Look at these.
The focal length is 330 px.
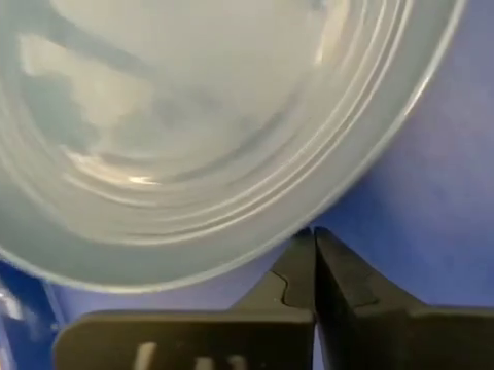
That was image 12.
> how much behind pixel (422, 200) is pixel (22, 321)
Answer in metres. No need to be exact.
0.08 metres
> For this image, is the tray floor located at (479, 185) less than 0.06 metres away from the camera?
No
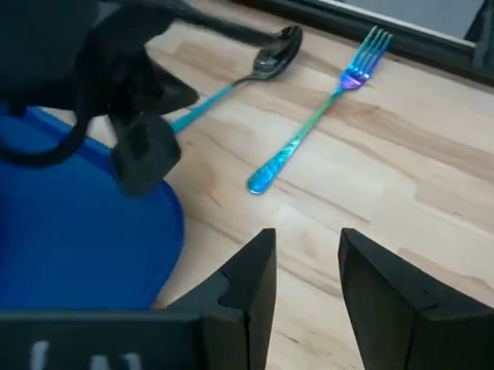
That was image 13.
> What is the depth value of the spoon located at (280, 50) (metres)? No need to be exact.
0.36 metres
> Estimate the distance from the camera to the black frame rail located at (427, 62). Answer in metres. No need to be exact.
0.33 metres
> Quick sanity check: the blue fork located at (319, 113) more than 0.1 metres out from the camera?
Yes
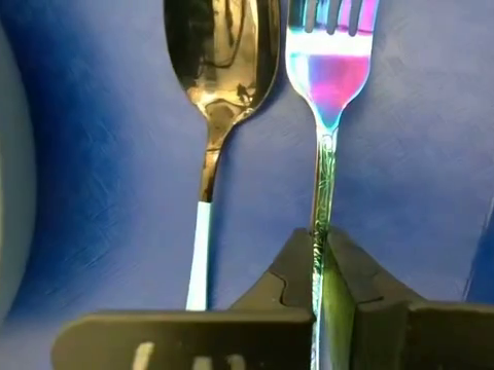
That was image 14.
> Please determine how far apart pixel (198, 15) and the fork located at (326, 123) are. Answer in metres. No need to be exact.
0.06 metres
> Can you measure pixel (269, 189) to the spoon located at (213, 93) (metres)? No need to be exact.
0.04 metres
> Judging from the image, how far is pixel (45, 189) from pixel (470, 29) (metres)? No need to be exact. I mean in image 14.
0.18 metres
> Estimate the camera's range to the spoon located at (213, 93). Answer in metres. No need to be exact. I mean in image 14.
0.12 metres
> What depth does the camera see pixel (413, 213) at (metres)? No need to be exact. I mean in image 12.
0.12 metres
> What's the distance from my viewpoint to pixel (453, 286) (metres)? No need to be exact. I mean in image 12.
0.11 metres
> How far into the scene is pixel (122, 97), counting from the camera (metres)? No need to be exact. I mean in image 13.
0.25 metres
